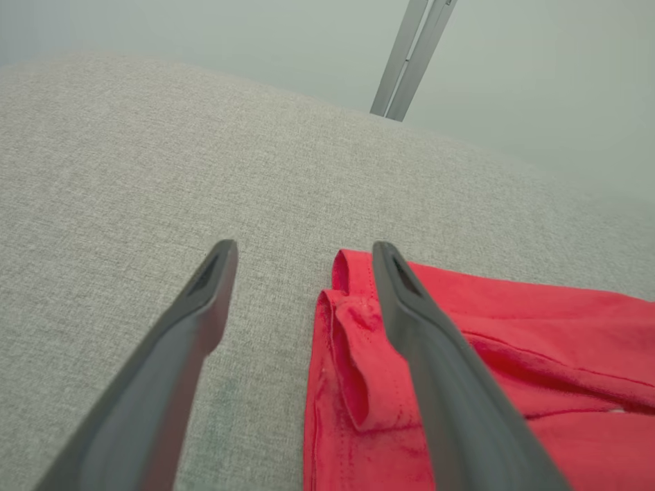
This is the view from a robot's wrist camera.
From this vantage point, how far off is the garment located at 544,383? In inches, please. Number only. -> 6.9
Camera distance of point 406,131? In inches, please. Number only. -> 15.2
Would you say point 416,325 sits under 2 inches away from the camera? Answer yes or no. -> No
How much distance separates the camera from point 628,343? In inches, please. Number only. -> 7.5
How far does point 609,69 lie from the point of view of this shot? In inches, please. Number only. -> 25.1
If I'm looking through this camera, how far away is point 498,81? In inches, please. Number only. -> 26.2
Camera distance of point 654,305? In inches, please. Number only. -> 8.7
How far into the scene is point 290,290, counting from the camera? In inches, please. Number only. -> 7.2
